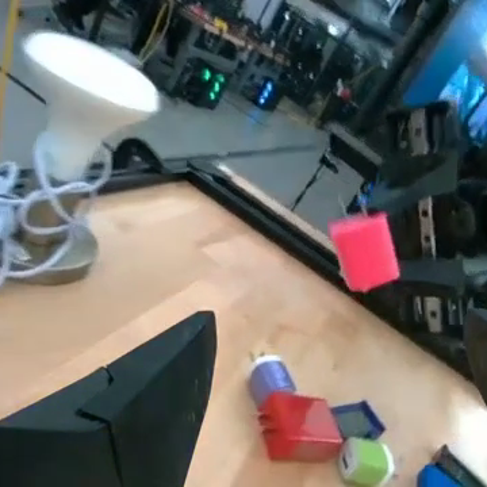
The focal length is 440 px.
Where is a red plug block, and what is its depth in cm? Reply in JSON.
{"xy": [296, 418], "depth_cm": 33.7}
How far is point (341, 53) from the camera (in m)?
4.886
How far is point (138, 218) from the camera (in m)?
0.509
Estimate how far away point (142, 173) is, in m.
0.580
